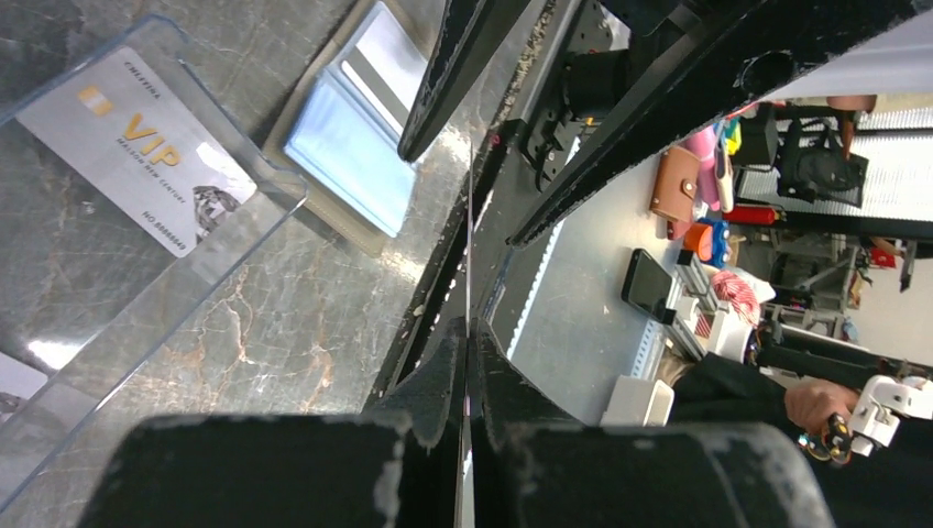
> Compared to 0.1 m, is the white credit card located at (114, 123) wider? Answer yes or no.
No
